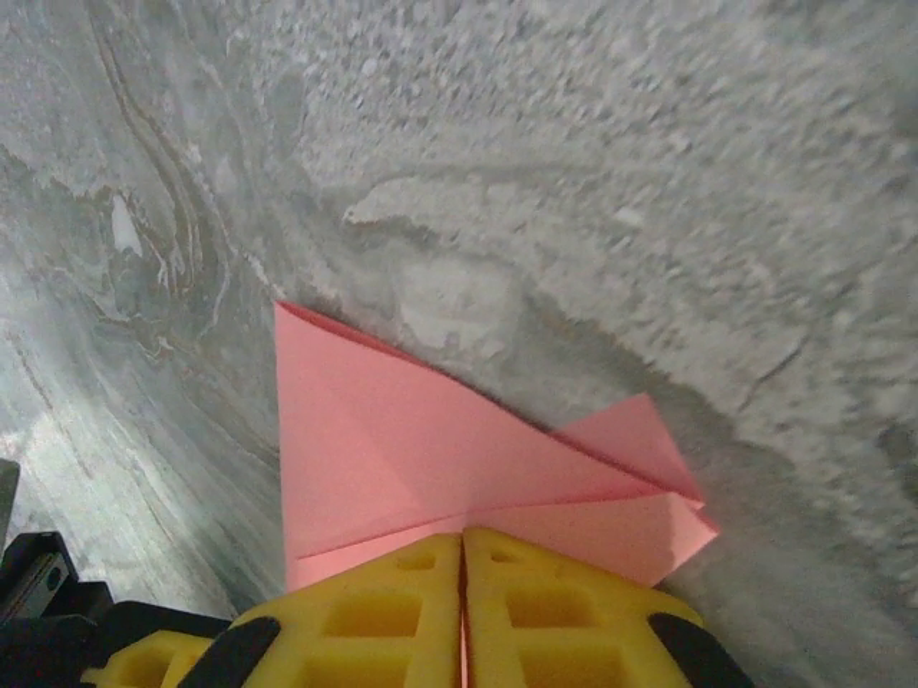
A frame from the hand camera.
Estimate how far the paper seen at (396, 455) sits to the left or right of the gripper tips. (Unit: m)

0.013 m left.

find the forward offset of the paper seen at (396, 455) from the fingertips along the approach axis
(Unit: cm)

1.4 cm.

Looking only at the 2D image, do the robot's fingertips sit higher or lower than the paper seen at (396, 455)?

Lower.

